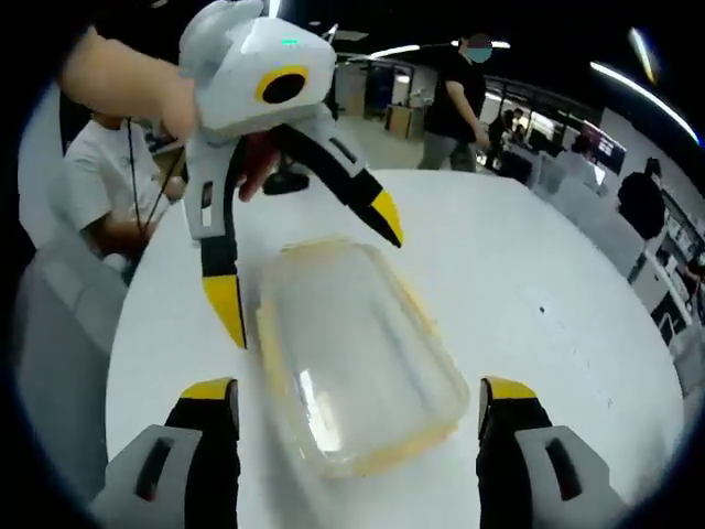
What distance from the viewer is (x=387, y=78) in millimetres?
3536

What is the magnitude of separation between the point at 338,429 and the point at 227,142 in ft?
0.722

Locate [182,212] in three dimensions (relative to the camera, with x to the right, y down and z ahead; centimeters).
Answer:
(-37.1, -12.4, 38.7)

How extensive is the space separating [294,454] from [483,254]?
14.70 inches

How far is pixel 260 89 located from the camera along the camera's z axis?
0.080m

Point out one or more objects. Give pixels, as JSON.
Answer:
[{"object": "seated person", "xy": [105, 176]}]

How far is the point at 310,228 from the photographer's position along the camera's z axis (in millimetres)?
354

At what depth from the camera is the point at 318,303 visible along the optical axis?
0.822 ft

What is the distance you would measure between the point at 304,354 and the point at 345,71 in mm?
5196

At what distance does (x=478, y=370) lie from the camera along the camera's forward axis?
19.9 centimetres

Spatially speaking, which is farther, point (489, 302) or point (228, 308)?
point (489, 302)

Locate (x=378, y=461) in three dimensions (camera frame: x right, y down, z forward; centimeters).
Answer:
(1.8, 15.1, 13.7)

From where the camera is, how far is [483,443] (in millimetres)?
62

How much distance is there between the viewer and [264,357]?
0.198 meters

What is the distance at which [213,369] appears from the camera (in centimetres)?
18.0

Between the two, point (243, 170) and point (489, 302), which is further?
point (489, 302)

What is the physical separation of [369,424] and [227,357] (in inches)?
5.75

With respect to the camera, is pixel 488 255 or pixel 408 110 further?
pixel 408 110
